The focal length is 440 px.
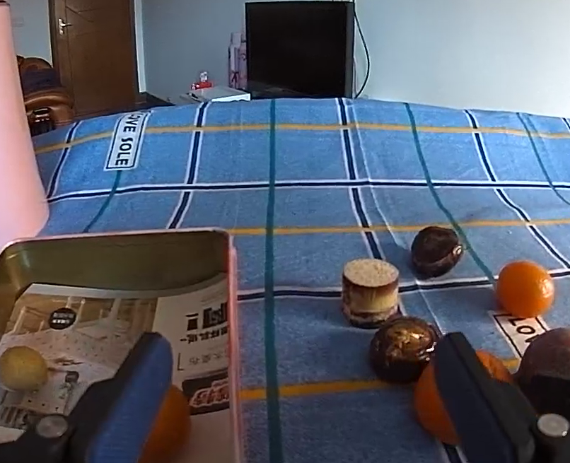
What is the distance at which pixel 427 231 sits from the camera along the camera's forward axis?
0.297 m

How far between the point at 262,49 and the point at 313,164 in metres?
1.804

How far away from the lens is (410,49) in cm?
152.2

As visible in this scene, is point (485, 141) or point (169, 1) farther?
point (169, 1)

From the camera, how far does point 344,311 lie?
248 millimetres

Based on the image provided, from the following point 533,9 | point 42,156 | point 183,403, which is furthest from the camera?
point 533,9

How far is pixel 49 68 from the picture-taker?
304.9 centimetres

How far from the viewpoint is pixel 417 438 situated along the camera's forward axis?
0.172 meters

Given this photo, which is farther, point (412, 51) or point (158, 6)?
point (158, 6)

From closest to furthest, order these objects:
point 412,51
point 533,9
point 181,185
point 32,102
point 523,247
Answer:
point 523,247
point 181,185
point 533,9
point 412,51
point 32,102

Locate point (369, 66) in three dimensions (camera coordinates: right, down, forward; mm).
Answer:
(355, -700, 1719)

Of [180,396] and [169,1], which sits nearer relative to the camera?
[180,396]

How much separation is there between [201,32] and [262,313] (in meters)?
3.102

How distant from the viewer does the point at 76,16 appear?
3.463m

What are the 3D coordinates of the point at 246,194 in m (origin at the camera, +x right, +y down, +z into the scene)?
(-0.035, -0.034, 0.393)

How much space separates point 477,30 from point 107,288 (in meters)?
1.450

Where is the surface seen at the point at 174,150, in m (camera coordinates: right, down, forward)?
(-0.113, -0.082, 0.427)

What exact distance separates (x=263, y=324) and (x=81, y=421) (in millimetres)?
174

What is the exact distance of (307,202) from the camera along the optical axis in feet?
1.258

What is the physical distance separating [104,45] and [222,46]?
1.857m

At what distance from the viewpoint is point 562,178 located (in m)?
0.429

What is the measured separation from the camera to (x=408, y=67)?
1559mm

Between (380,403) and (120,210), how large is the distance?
284 millimetres
